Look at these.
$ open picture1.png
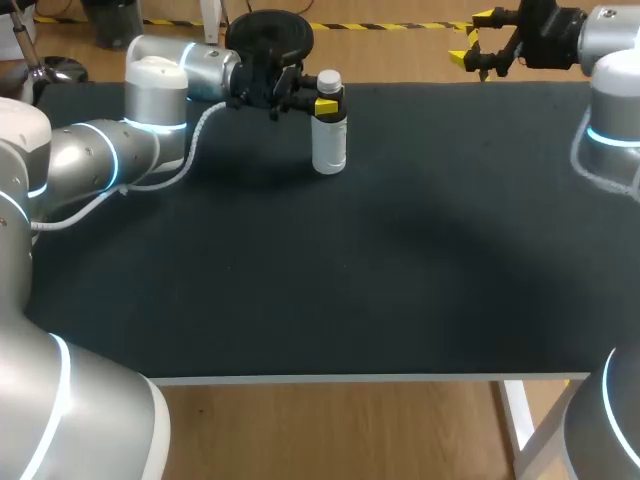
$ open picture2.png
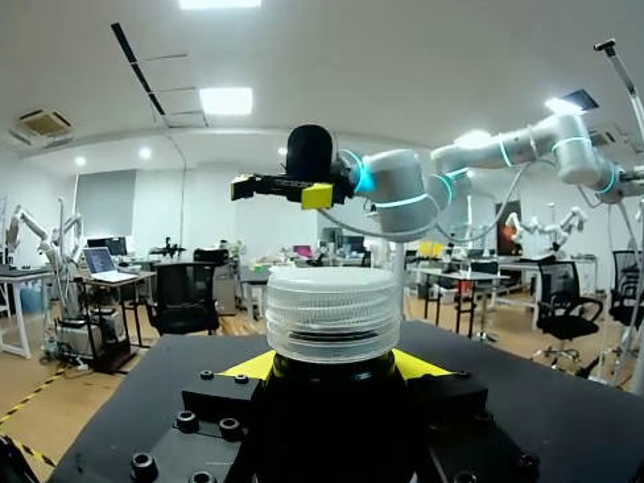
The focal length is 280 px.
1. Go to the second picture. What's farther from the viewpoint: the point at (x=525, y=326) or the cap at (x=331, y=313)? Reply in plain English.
From the camera's viewpoint, the farther of the point at (x=525, y=326) and the cap at (x=331, y=313) is the point at (x=525, y=326).
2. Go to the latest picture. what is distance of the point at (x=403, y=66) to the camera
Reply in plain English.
The point at (x=403, y=66) has a depth from the camera of 196 centimetres.
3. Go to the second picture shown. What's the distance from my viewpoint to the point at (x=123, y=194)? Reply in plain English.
The depth of the point at (x=123, y=194) is 389 centimetres.
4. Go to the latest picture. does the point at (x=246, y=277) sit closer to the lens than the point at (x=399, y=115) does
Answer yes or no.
Yes.
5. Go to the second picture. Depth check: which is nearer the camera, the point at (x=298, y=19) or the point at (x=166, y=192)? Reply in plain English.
Measured from the camera, the closer of the point at (x=298, y=19) and the point at (x=166, y=192) is the point at (x=298, y=19).
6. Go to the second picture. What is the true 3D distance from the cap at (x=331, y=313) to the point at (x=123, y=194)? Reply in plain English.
The straight-line distance between the cap at (x=331, y=313) and the point at (x=123, y=194) is 520 centimetres.
